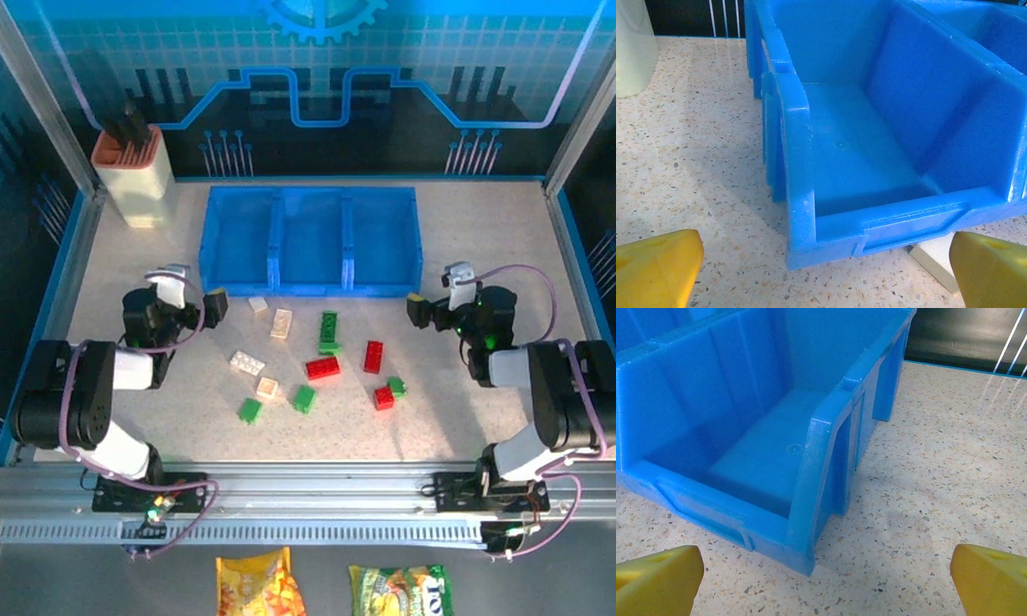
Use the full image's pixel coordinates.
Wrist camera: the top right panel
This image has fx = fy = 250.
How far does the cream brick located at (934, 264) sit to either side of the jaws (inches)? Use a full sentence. The TCP must translate sideways to align with the cream brick located at (934, 264), by 3 inches right.
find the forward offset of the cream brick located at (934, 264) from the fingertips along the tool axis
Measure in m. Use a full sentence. Along the gripper's pointing direction, the cream brick located at (934, 264) lies ahead of the fingertips by 0.05 meters.
